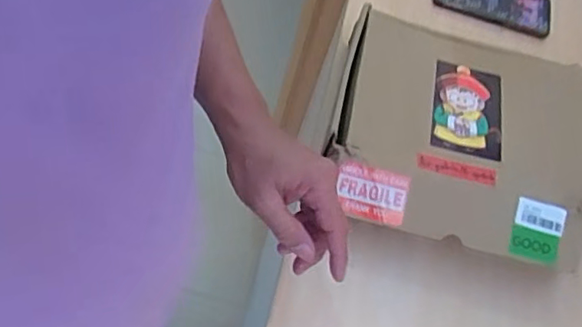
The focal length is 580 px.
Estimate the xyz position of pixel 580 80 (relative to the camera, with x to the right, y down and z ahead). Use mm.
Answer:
(334, -94, 701)

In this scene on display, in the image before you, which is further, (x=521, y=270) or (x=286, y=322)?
(x=521, y=270)

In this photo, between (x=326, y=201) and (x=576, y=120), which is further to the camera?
(x=576, y=120)

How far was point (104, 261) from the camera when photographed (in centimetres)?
31.6

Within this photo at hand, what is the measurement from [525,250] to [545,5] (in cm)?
38.7

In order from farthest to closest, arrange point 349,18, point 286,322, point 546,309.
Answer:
point 349,18, point 546,309, point 286,322

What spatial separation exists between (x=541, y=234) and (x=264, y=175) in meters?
0.297

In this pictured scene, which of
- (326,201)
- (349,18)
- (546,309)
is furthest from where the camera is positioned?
(349,18)

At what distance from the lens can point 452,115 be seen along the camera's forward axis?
2.130ft

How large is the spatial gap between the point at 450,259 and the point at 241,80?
0.298 m

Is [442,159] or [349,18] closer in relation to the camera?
[442,159]

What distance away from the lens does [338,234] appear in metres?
0.494

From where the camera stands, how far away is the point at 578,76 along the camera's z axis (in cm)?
69.9

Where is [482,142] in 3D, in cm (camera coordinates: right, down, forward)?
(20.4, -2.1, 63.6)

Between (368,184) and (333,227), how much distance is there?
112mm

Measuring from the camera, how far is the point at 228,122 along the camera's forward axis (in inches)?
20.24

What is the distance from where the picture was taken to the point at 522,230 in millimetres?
594

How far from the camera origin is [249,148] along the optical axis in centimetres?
49.7

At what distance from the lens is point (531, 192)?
2.024 feet

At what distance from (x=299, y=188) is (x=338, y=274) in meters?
0.083

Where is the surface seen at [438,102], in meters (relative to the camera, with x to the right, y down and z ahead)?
(0.159, -0.065, 0.652)

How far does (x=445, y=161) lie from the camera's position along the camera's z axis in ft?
2.007

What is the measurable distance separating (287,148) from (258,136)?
27 millimetres
